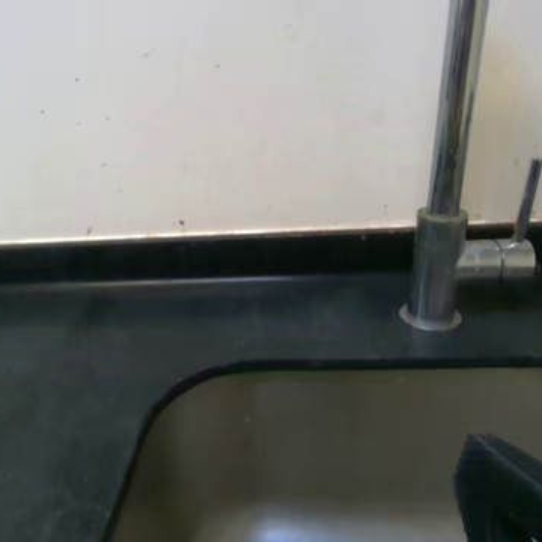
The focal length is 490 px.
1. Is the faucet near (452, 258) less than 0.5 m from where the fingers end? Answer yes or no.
yes
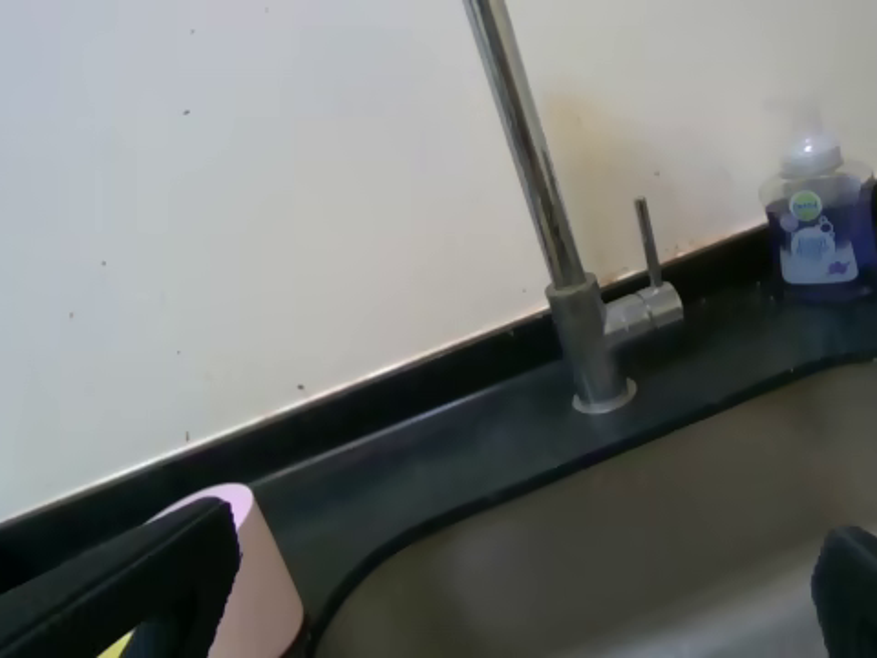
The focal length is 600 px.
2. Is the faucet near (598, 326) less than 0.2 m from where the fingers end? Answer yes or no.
no
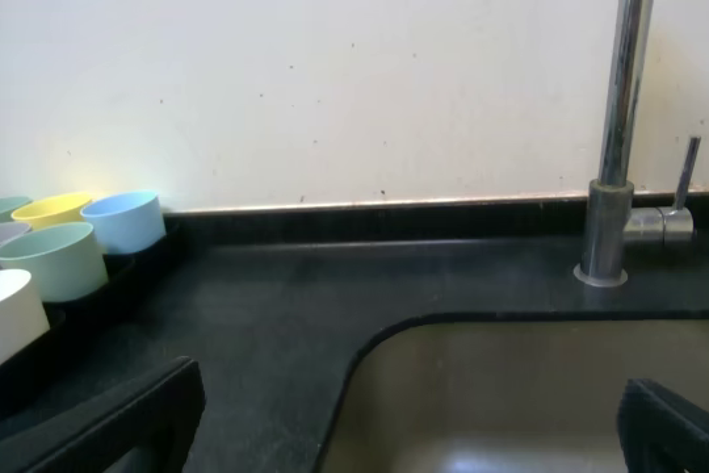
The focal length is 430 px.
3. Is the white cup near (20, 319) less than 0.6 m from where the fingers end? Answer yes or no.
yes
